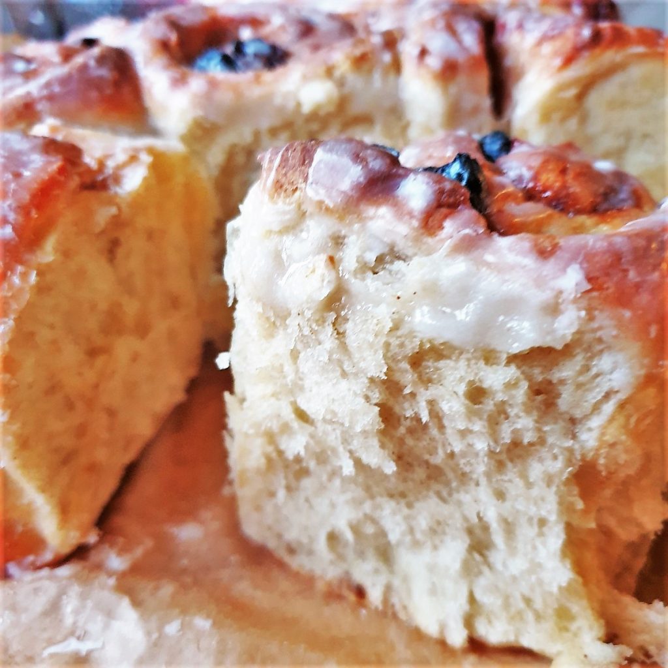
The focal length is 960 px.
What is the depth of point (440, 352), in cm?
11.3
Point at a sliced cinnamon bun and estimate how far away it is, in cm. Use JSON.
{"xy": [457, 385], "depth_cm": 11.4}
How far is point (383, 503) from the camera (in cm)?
13.3
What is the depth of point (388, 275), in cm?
11.3
